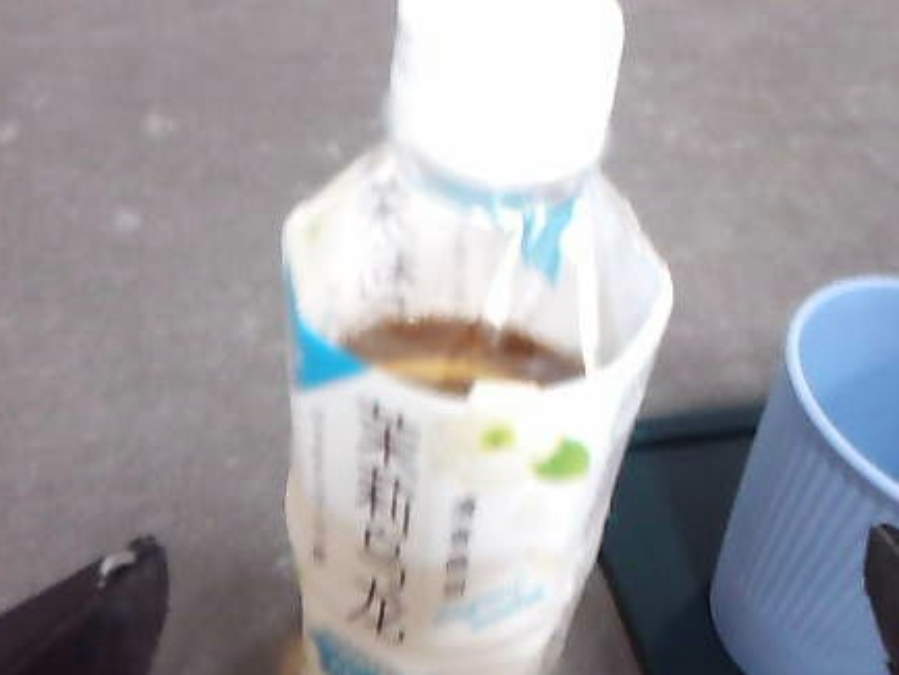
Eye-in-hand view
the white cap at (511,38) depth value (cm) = 12
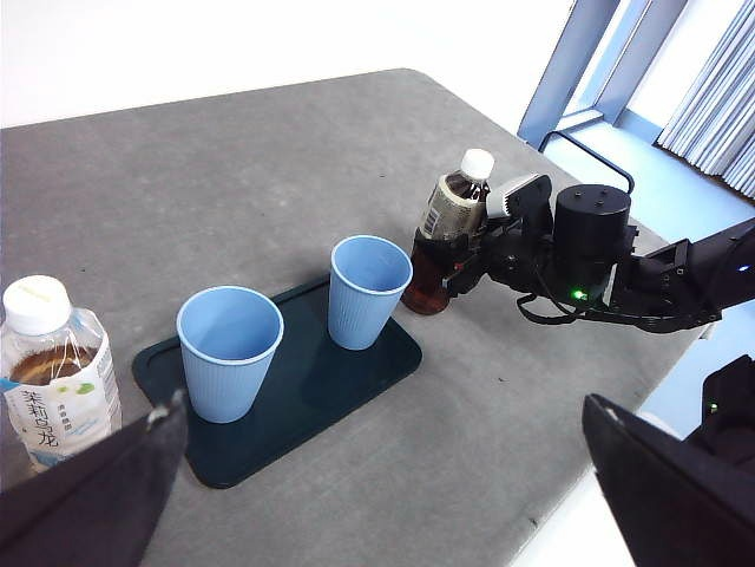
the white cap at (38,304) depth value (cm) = 29
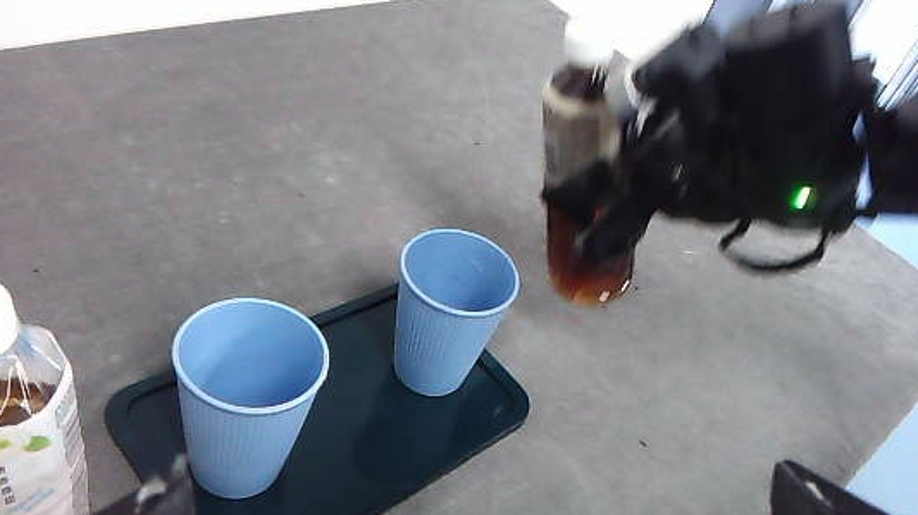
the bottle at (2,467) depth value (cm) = 32
